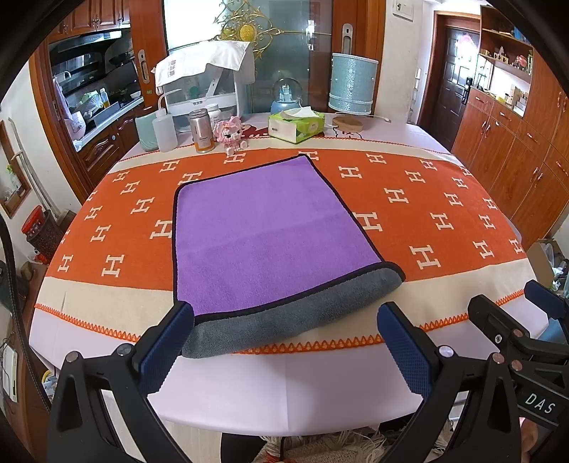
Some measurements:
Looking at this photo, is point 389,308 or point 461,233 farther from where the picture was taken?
Point 461,233 is further.
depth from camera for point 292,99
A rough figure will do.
Somewhere near 23 inches.
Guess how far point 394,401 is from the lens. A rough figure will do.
Approximately 7 inches.
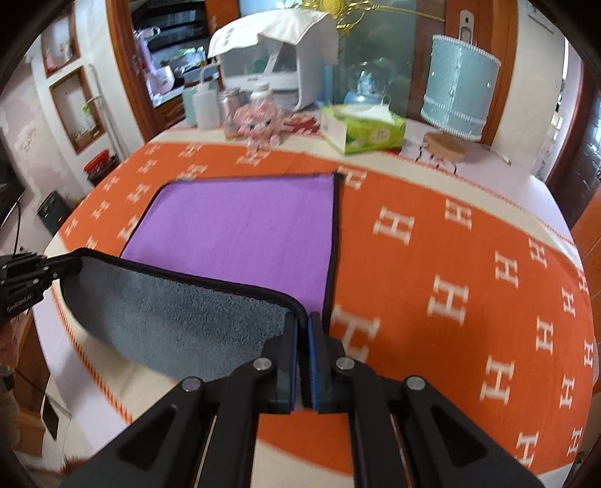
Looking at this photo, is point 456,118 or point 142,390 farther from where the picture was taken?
Point 456,118 is further.
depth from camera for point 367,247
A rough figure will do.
Somewhere near 10 inches.
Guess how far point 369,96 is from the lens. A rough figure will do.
Approximately 16 inches.
